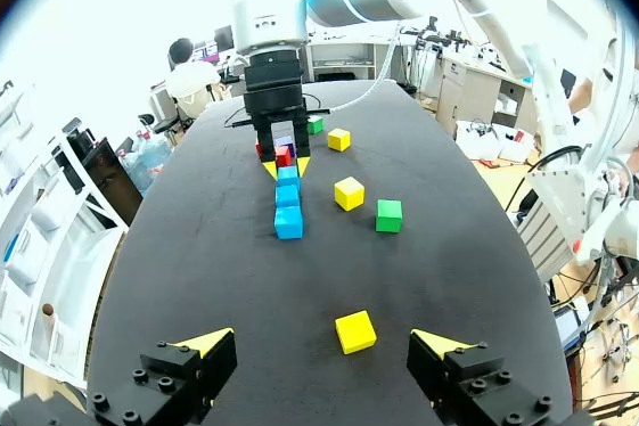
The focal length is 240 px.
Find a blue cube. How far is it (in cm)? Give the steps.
Pixel: (288, 216)
Opposite edges: (288, 206), (288, 238)
Apparent span = 238 − 206 = 32 px
Actual span ≈ 4.0 cm
Distance from the camera = focal length × actual span ÷ apparent span = 240 × 4.0 ÷ 32 = 30.0 cm
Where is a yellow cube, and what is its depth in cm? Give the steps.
Pixel: (353, 328)
Opposite edges: (338, 338), (372, 326)
Apparent span = √((372 − 338)² + (338 − 326)²) = 36 px
Actual span ≈ 3.2 cm
Distance from the camera = focal length × actual span ÷ apparent span = 240 × 3.2 ÷ 36 = 21.3 cm
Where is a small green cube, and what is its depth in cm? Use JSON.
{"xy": [390, 218], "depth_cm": 28.1}
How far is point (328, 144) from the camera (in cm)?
44.1
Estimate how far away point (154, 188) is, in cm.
42.7
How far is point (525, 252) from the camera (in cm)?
26.2
